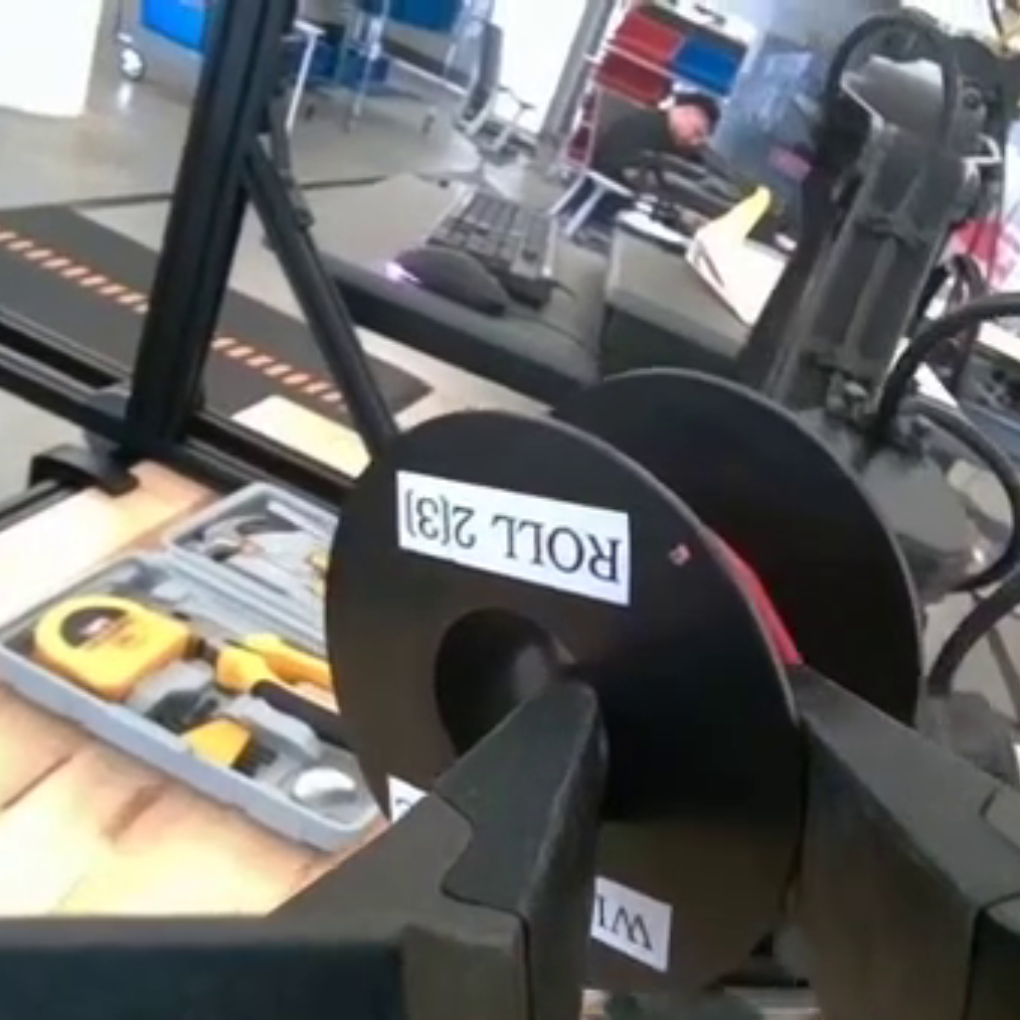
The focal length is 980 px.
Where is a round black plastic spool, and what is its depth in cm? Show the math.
Position in the image: (454, 632)
Endpoints: (352, 496), (789, 875)
Apparent span = sqrt((789 - 352)**2 + (875 - 496)**2) = 578 px
Real span ~ 6.2 cm
Depth = focal length * real span / apparent span = 980 * 6.2 / 578 = 10.5 cm
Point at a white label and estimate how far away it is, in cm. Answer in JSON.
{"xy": [526, 538], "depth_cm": 9.8}
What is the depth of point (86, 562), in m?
0.566
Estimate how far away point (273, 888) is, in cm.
43.1
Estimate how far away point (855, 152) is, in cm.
41.6
